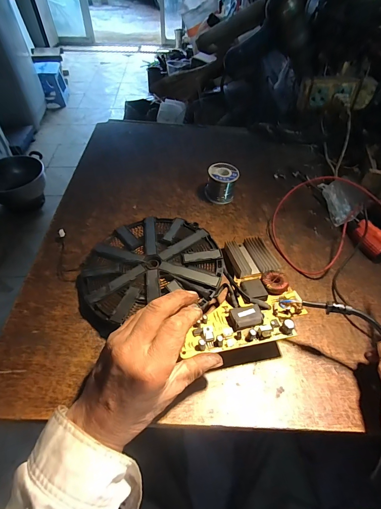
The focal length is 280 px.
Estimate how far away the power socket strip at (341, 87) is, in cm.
54.1
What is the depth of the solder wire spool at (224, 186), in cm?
49.9
